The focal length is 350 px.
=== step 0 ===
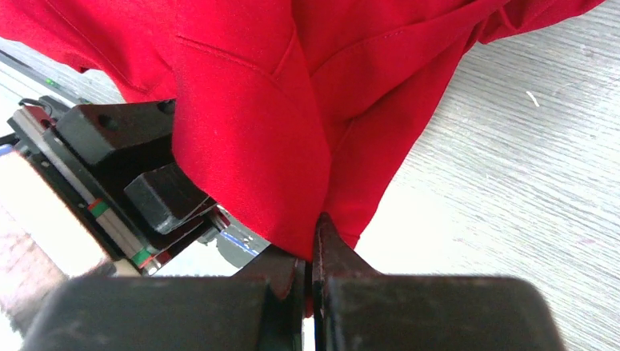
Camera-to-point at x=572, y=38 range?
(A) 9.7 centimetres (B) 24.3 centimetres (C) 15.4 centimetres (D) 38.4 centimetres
C
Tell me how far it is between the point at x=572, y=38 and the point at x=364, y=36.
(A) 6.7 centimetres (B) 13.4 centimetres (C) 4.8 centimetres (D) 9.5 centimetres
D
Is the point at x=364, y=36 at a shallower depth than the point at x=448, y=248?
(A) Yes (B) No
A
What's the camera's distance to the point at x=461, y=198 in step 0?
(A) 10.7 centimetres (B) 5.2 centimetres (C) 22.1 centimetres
C
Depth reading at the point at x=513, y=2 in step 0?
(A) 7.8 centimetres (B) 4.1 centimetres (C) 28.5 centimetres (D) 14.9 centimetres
D
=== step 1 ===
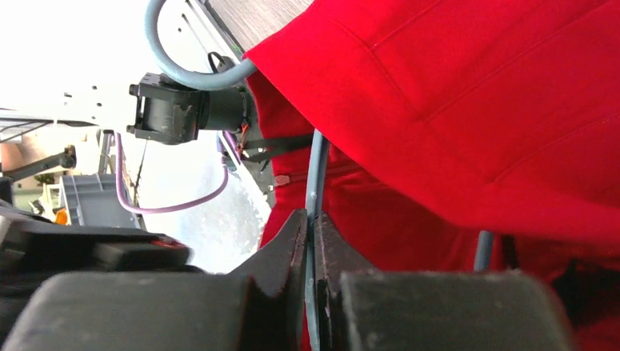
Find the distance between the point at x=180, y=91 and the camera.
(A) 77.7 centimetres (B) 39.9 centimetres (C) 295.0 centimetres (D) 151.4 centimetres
B
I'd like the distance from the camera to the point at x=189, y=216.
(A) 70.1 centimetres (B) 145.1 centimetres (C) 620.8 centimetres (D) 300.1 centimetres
A
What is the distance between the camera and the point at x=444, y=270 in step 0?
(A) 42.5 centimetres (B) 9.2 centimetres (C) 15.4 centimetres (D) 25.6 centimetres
D
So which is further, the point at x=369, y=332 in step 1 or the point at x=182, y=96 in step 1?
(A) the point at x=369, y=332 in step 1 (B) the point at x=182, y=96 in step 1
B
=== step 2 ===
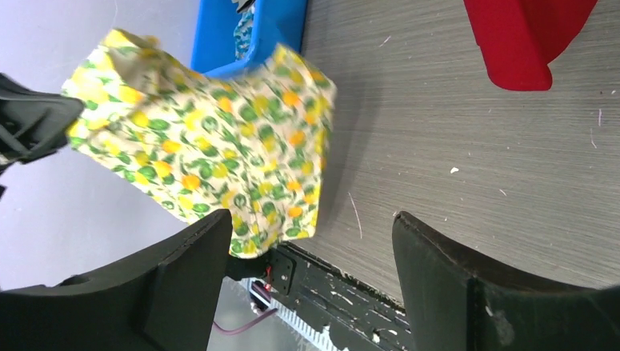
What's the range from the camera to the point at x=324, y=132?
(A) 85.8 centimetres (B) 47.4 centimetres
B
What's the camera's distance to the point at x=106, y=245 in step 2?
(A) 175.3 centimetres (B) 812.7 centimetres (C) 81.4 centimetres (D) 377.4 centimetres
C
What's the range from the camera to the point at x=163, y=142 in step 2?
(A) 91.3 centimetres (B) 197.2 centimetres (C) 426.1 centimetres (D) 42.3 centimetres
D
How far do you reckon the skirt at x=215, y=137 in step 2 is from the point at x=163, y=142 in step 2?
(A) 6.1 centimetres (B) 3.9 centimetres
A
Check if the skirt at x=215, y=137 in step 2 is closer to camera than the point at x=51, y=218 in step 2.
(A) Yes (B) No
A
